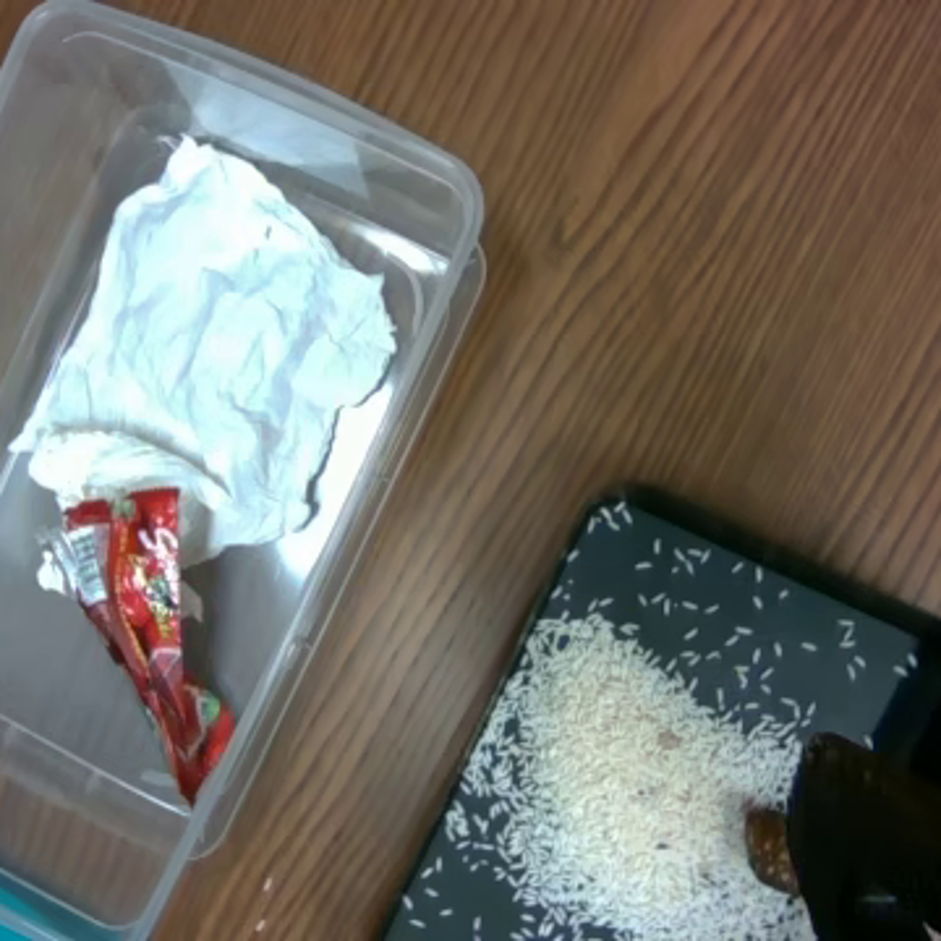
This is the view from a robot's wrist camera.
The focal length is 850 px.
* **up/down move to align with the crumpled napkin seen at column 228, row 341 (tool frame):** 34 mm down
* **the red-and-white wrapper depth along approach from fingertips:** 224 mm
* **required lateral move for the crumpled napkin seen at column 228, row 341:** left
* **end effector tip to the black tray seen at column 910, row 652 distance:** 353 mm
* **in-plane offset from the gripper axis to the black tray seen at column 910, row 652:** 226 mm right, 151 mm down
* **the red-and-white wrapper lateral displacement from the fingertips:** 97 mm left
